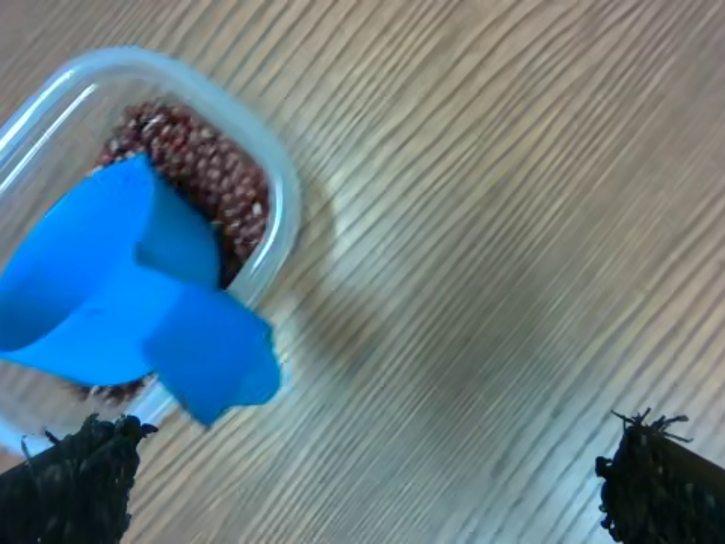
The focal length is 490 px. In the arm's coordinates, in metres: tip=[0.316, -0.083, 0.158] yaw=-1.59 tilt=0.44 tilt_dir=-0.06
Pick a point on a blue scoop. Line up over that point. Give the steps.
Blue scoop: pixel (109, 310)
Going straight down, the gripper lands at: (374, 338)
Offset right in the image: about -0.083 m
Offset up in the image: about 0.021 m
Image right, in the arm's axes = (cos(yaw), sin(yaw)) = (cos(-1.59), sin(-1.59)) = (-0.019, -1.000)
Image up, in the arm's axes = (-sin(yaw), cos(yaw)) = (1.000, -0.019)
Move = offset right * image right + offset up * image up = -0.083 * (-0.019, -1.000) + 0.021 * (1.000, -0.019) = (0.023, 0.083) m
Target = tip + move = (0.316, -0.083) + (0.023, 0.083) = (0.339, 0.000) m
Length of the move = sqrt(0.023^2 + 0.083^2) = 0.086 m
Lined up before moving (within 0.02 m)? 0.086 >= 0.02, so no
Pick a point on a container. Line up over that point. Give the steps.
Container: pixel (12, 399)
Going straight down, the gripper lands at: (374, 338)
Offset right in the image: about -0.149 m
Offset up in the image: about -0.019 m
Image right, in the arm's axes = (cos(yaw), sin(yaw)) = (cos(-1.59), sin(-1.59)) = (-0.019, -1.000)
Image up, in the arm's axes = (-sin(yaw), cos(yaw)) = (1.000, -0.019)
Move = offset right * image right + offset up * image up = -0.149 * (-0.019, -1.000) + (-0.019) * (1.000, -0.019) = (-0.016, 0.149) m
Target = tip + move = (0.316, -0.083) + (-0.016, 0.149) = (0.300, 0.066) m
Length of the move = sqrt((-0.016)^2 + 0.149^2) = 0.150 m
Lined up before moving (within 0.02 m)? 0.150 >= 0.02, so no
